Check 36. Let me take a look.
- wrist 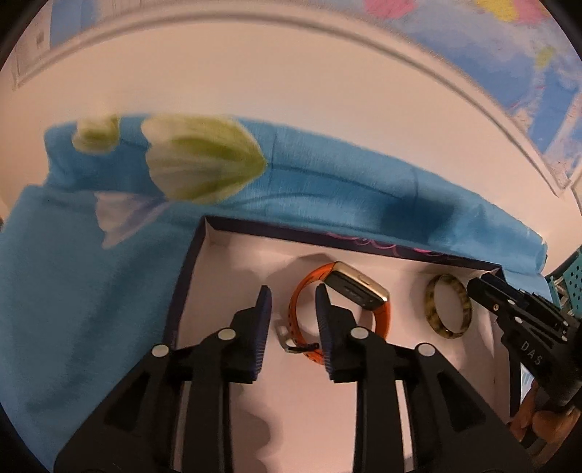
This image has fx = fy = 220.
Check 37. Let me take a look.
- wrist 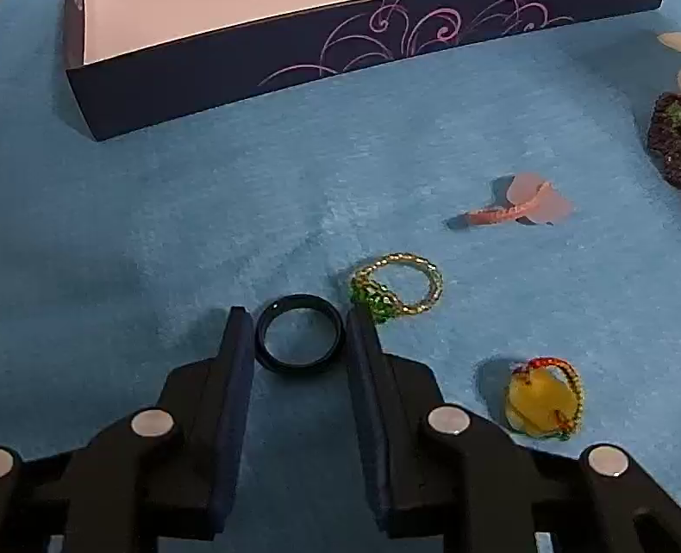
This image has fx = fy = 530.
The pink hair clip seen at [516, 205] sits 15.5 cm from the camera.
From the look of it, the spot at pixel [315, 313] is 13.7 cm from the camera.
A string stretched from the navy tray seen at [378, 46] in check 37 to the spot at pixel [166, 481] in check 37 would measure 16.9 cm.
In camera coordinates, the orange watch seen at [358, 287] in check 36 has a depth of 13.8 cm.
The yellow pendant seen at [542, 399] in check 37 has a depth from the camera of 11.6 cm.
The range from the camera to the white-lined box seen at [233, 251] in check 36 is 15.0 cm.
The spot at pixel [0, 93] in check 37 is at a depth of 19.0 cm.
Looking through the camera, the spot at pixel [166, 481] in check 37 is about 7.4 cm away.
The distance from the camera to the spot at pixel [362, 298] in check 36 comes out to 14.2 cm.
